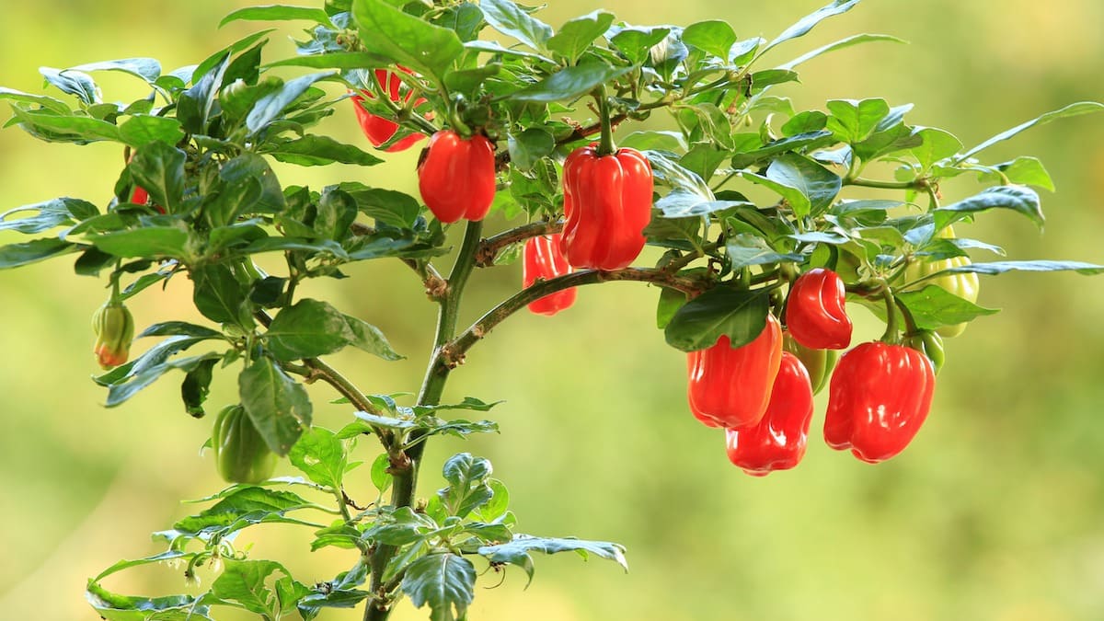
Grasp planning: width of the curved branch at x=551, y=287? 6 millimetres
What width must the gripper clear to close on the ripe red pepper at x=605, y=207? 32 millimetres
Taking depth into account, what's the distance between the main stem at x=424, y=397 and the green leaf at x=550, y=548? 92 millimetres
